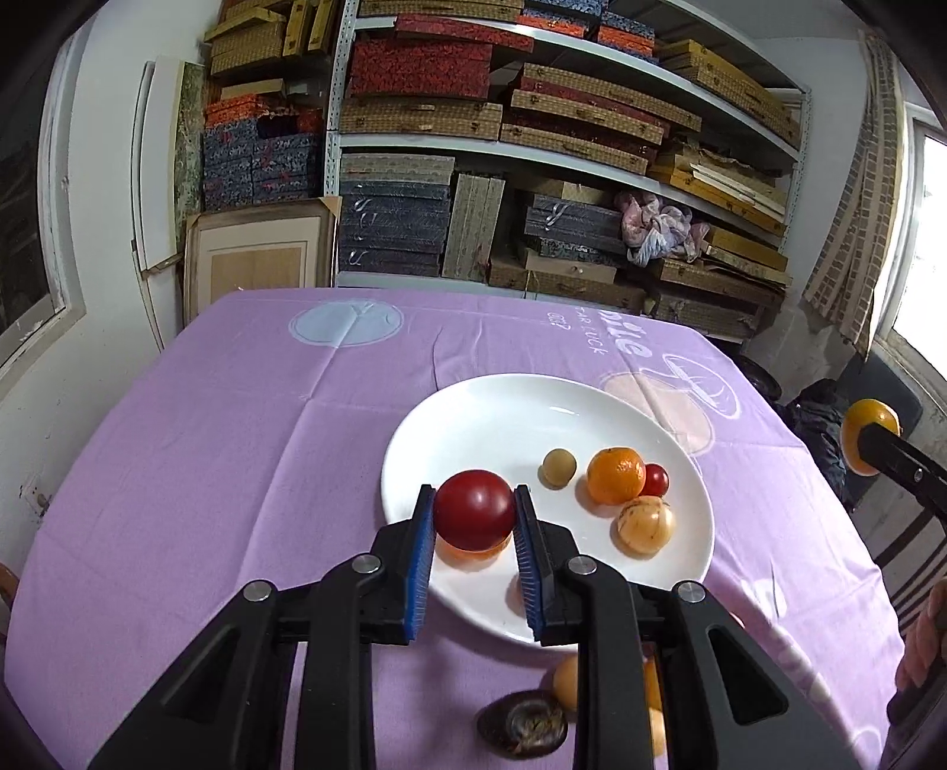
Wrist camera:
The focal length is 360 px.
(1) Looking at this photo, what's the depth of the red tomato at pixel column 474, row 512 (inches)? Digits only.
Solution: 4.2
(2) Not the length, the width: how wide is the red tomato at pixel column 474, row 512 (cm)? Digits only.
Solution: 2.5
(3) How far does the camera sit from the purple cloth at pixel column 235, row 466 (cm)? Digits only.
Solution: 26.0
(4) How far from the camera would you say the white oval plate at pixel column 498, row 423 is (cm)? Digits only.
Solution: 33.0
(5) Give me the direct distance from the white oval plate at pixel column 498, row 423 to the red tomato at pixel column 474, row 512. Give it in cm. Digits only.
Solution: 22.5
